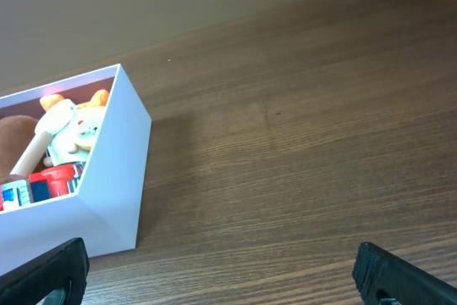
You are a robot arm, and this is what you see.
<question>my fingertips and the brown plush at (x=3, y=143): how far apart, in centimeters?</question>
<answer>Estimated at 29.7 cm.</answer>
